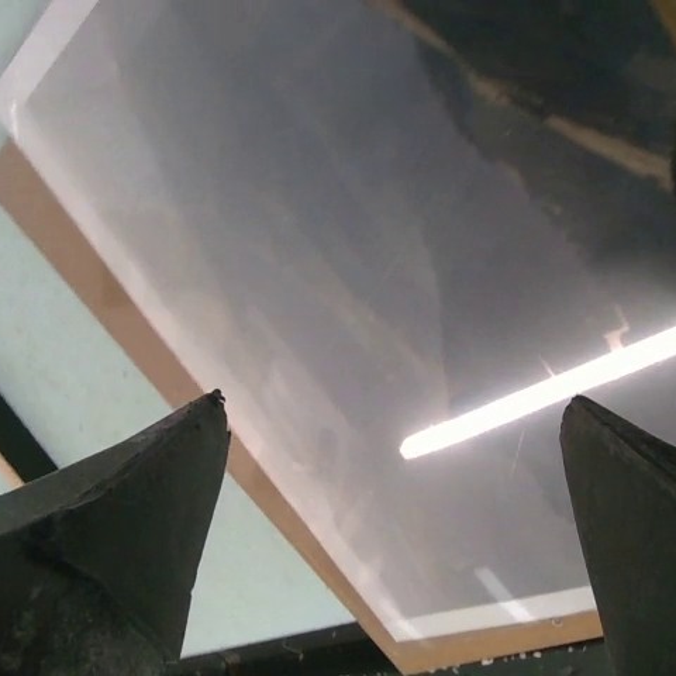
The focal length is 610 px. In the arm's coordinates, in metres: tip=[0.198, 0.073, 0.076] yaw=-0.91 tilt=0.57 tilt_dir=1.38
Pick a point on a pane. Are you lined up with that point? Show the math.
Pane: pixel (383, 257)
Going straight down, the gripper lands at: (472, 304)
Gap right in the image ≈ -0.032 m
Gap up in the image ≈ 0.013 m
Image right, in the arm's axes = (cos(yaw), sin(yaw)) = (cos(-0.91), sin(-0.91)) = (0.614, -0.790)
Image up, in the arm's axes = (-sin(yaw), cos(yaw)) = (0.790, 0.614)
Move = gap right · image right + gap up · image up = -0.032 · (0.614, -0.790) + 0.013 · (0.790, 0.614) = (-0.009, 0.033) m
Target = tip + move = (0.198, 0.073) + (-0.009, 0.033) = (0.189, 0.106) m
Distance to move = √((-0.009)² + 0.033²) = 0.034 m
Lined up (within 0.02 m)? 0.034 ≥ 0.02, so no
